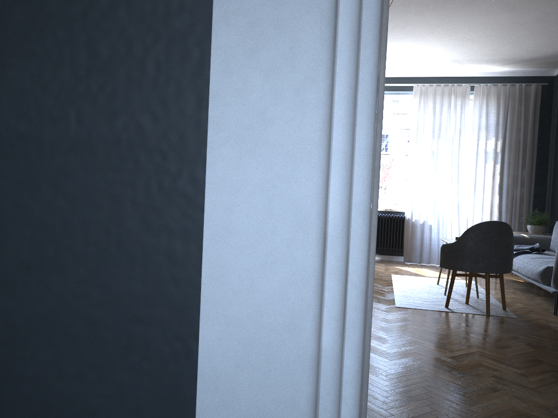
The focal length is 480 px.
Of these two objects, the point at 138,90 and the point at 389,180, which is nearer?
the point at 138,90

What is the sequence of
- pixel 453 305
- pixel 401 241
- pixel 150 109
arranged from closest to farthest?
pixel 150 109 < pixel 453 305 < pixel 401 241

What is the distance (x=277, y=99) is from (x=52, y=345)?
256 millimetres

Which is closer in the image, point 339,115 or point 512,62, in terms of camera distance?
point 339,115

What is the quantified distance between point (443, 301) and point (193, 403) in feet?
15.2

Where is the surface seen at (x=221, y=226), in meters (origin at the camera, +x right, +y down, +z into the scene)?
(-0.04, 0.01, 0.31)

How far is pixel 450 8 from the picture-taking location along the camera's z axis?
5.10 meters

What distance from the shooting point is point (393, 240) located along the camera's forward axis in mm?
7792

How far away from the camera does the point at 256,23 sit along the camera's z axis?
0.30 m

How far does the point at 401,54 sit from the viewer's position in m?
6.70

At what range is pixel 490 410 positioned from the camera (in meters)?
2.18

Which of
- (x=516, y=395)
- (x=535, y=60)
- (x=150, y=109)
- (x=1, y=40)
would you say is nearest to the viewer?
(x=150, y=109)

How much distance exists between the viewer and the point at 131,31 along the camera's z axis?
0.35 meters

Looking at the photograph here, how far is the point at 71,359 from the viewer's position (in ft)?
1.21

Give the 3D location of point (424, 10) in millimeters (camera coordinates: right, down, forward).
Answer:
(1556, -2211, 5177)

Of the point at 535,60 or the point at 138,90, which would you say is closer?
the point at 138,90

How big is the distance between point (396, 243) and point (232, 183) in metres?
7.58

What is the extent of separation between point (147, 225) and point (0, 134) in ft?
0.47

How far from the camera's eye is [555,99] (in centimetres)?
719

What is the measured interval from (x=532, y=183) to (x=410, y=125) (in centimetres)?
203

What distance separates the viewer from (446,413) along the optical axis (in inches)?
83.2

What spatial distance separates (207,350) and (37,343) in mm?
154

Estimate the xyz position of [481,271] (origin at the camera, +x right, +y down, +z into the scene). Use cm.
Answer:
(173, 47, 412)
